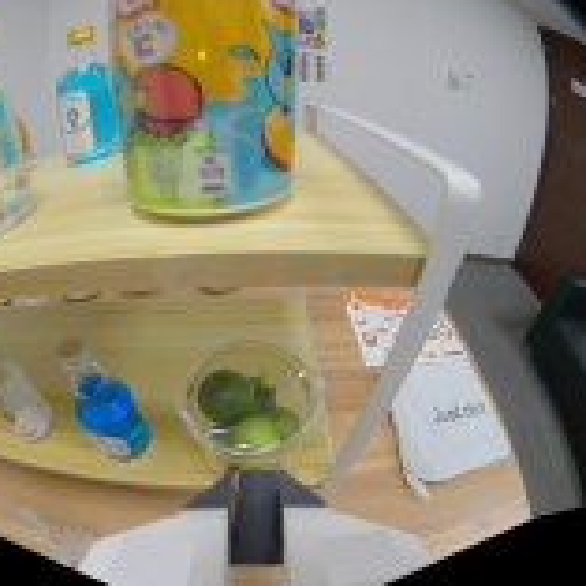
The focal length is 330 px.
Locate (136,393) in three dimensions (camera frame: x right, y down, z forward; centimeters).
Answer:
(-12.3, 7.9, 22.8)

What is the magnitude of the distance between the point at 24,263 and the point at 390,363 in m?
0.121

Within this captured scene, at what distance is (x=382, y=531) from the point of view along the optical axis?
7.2 cm

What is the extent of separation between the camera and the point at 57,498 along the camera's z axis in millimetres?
253

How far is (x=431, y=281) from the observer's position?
0.085 meters

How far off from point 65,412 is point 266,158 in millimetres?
247

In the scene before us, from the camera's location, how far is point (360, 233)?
8.9 cm

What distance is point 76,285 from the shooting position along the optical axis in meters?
0.076

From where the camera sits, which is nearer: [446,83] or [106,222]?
[106,222]

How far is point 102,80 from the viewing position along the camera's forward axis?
13.5 cm

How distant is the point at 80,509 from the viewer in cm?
25.2

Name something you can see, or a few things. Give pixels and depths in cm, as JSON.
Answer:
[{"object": "small blue bottle", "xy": [110, 412], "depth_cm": 15.5}, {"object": "light-blue bottle", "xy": [87, 95], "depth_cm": 13.2}, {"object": "large yellow cartoon-printed can", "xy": [203, 69], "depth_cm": 6.0}, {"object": "printed sheet", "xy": [390, 326], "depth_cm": 55.7}, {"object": "white slanted shelf support", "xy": [427, 304], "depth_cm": 9.0}]

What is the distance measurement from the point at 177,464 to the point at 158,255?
17.2cm

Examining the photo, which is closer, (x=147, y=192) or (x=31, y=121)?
(x=147, y=192)

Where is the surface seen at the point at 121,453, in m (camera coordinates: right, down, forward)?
(-0.109, 0.104, 0.171)

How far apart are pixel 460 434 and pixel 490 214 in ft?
7.872

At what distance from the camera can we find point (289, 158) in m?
0.091

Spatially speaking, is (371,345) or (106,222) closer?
(106,222)
